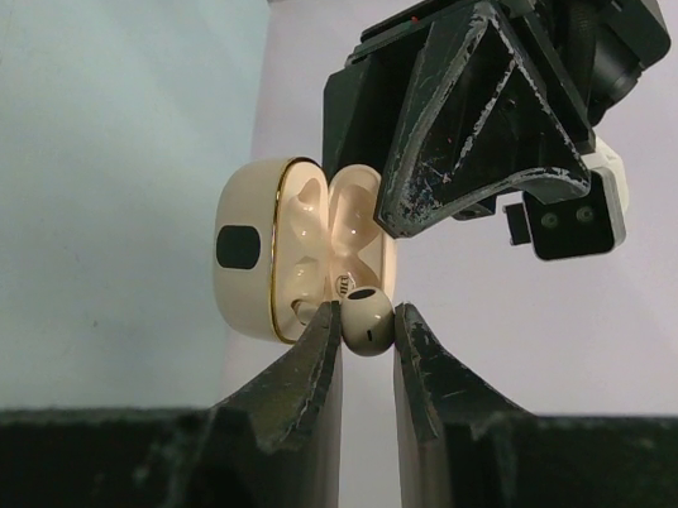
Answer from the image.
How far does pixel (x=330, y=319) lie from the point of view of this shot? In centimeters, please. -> Somewhere near 12.6cm.
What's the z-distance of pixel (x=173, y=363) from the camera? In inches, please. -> That's 22.7in.
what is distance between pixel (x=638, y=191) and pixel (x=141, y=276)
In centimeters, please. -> Around 57.2cm, point to point.
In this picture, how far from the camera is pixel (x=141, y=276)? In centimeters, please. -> I'd estimate 51.9cm.
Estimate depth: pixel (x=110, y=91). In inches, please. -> Looks like 18.6in.
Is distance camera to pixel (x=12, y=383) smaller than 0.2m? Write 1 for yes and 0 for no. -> 0
